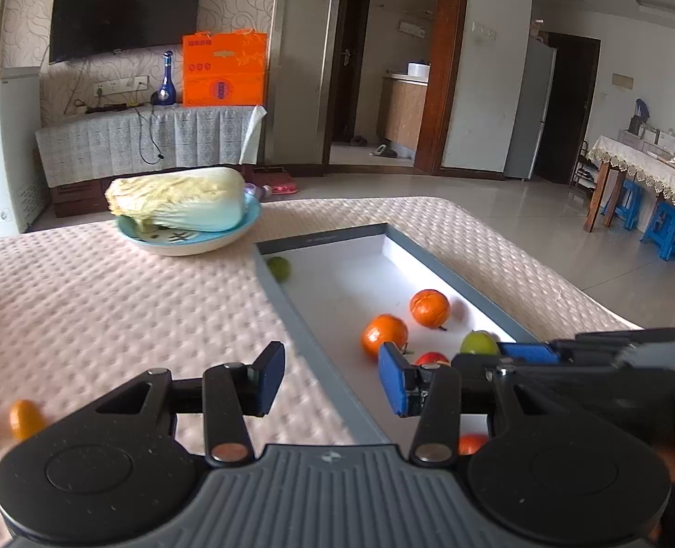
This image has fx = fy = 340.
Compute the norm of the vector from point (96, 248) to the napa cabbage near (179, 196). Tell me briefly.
Approximately 14.3 cm.
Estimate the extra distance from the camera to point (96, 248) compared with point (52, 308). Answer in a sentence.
The gap is 10.7 cm.
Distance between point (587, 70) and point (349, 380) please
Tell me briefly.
Straight line: 472.7 cm.
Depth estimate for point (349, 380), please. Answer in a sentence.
It's roughly 26.5 cm from the lens.
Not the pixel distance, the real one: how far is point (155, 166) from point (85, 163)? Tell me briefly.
approx 39.8 cm
